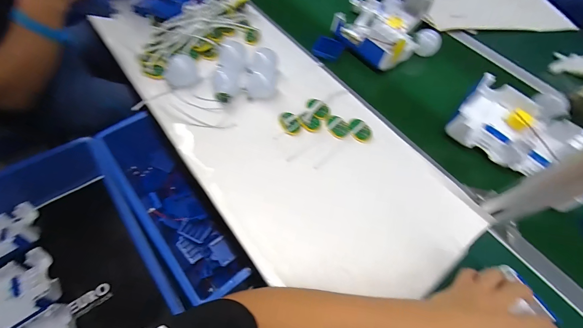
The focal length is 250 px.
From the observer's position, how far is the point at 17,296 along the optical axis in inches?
21.88

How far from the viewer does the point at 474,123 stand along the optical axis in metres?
0.533

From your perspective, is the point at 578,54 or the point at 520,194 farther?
the point at 578,54

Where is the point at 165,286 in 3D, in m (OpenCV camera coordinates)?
(-0.252, 0.245, 0.510)

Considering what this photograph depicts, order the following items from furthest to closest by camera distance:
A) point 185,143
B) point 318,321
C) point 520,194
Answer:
point 185,143
point 520,194
point 318,321

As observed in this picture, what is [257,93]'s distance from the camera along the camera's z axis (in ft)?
1.757

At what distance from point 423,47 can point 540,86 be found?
0.270m

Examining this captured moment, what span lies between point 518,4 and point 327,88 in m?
0.870

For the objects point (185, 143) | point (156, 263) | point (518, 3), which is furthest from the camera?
point (518, 3)

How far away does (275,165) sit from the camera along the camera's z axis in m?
0.473

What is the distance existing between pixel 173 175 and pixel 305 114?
0.471m

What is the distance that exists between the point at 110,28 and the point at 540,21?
4.210ft

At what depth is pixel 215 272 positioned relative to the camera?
25.91 inches

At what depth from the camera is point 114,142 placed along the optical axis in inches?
27.87

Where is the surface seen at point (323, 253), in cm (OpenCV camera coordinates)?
(5.2, 14.4, 41.0)

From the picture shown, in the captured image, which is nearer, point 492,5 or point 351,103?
point 351,103

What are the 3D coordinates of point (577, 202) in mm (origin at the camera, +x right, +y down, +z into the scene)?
(480, 65, 427)

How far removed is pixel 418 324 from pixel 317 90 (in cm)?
45.0

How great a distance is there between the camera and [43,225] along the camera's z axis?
2.148ft

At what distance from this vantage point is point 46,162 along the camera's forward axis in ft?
2.092

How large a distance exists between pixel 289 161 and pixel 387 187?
0.187 meters

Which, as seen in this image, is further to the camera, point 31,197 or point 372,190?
point 31,197

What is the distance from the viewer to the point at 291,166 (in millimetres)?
477
